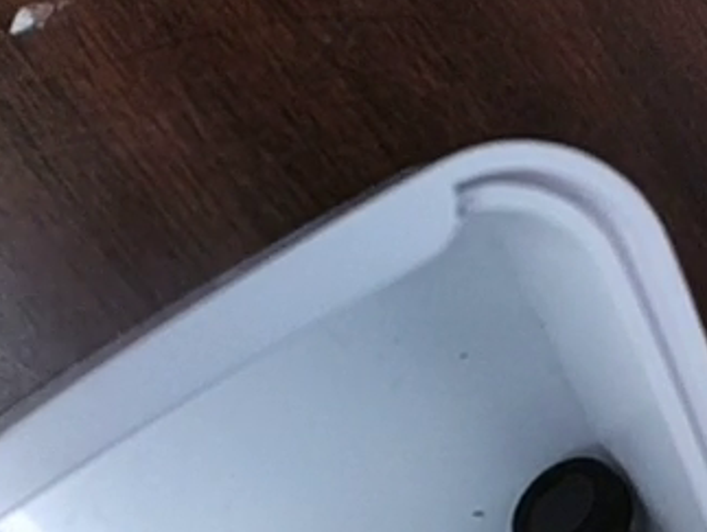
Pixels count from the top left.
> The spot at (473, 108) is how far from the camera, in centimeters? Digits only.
8.9
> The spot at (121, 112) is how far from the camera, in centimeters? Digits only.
8.9
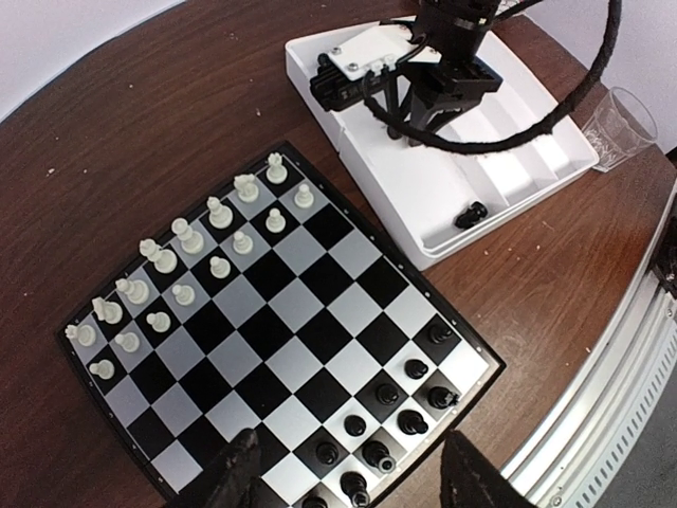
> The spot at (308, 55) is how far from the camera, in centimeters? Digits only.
35.0
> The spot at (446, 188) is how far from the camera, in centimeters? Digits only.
33.0
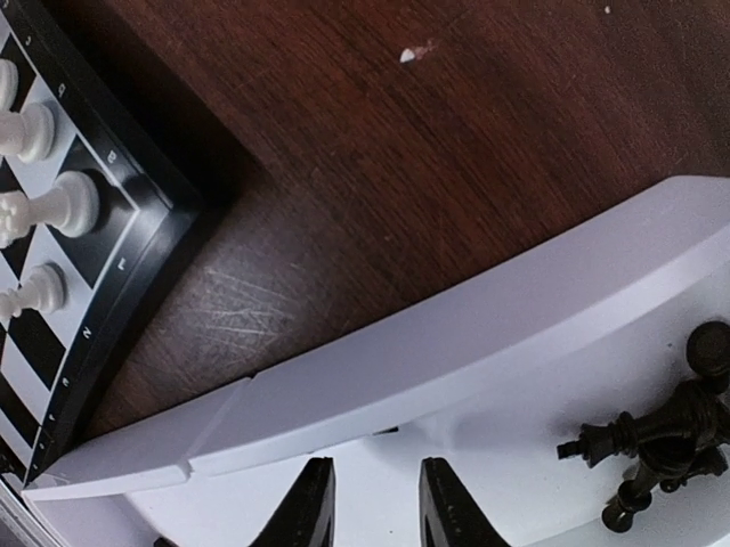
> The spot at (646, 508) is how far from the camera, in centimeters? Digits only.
8.5
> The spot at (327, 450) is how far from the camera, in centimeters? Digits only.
10.7
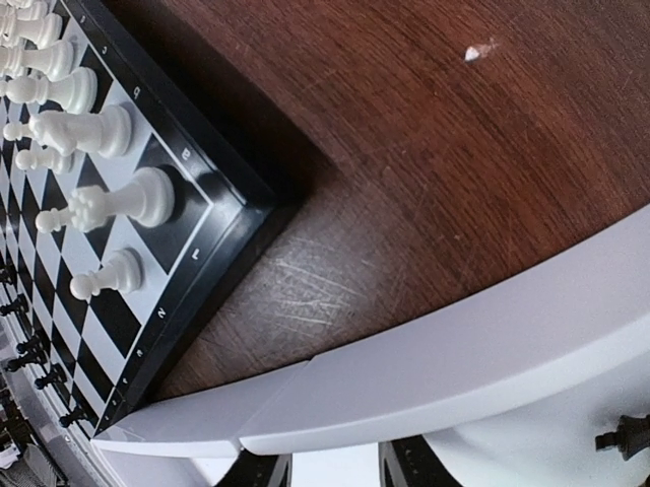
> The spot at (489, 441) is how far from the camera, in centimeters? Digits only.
8.3
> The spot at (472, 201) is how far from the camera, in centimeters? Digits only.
7.5
